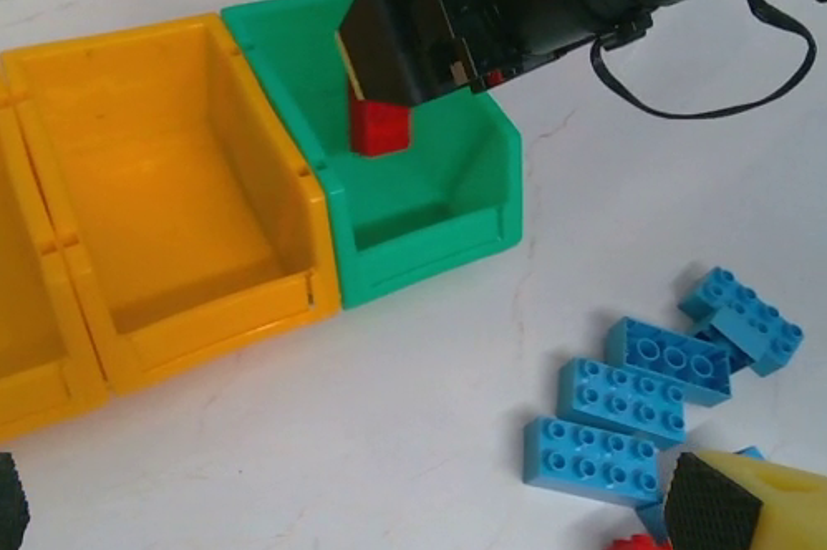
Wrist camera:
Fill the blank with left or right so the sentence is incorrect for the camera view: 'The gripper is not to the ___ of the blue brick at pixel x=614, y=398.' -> Left
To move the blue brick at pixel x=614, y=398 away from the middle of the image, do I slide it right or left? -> Right
